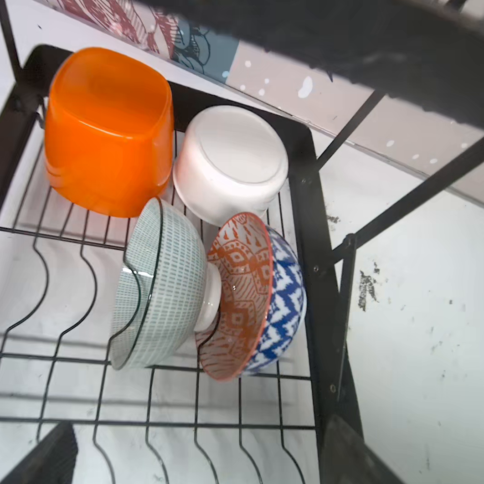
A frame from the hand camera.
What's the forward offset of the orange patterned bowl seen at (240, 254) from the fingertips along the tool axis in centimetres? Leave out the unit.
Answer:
15.0
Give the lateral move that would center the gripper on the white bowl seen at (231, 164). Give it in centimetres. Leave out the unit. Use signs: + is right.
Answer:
+3.0
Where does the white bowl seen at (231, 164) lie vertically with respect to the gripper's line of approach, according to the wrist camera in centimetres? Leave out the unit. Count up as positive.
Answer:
+3.6
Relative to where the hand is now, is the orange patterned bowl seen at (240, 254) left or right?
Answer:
right
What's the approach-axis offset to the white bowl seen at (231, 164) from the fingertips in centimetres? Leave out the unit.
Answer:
21.4
